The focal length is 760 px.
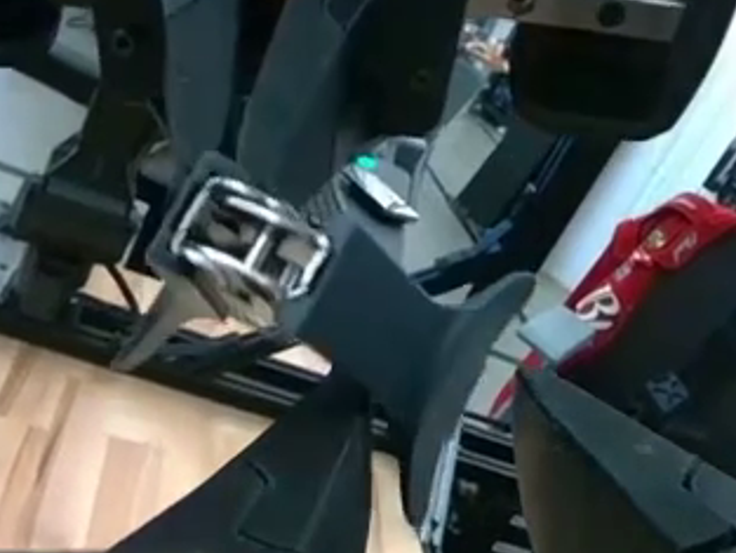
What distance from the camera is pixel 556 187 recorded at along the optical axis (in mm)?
651

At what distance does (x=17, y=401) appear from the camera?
1.949ft

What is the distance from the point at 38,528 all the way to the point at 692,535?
0.525 meters

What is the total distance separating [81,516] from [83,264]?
0.222m

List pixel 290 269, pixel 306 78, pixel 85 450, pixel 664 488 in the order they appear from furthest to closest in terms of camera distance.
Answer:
pixel 85 450, pixel 306 78, pixel 290 269, pixel 664 488

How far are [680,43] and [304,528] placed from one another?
151 mm

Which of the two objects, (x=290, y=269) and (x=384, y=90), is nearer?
(x=290, y=269)

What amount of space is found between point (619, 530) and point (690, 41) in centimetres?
13.5

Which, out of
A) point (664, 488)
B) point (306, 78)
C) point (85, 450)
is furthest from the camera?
point (85, 450)

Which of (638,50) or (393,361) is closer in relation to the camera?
(393,361)

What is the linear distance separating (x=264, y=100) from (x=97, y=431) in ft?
1.733

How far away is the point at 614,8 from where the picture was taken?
0.546ft

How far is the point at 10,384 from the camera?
605 millimetres

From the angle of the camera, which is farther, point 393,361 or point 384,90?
point 384,90

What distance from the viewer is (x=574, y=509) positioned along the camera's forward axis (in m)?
0.082

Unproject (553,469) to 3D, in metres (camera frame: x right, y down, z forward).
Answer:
(0.021, 0.022, 0.087)

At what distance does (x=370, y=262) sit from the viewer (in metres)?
0.102

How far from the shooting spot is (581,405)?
8.9 centimetres

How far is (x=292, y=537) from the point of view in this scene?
0.061 m

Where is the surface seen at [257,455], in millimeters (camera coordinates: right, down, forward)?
(-11, 18, 76)

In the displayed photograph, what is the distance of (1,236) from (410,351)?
2.315ft

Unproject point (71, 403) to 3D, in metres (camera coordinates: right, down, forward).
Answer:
(-0.240, 0.103, 0.620)

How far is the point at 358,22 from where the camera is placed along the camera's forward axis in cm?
15.1
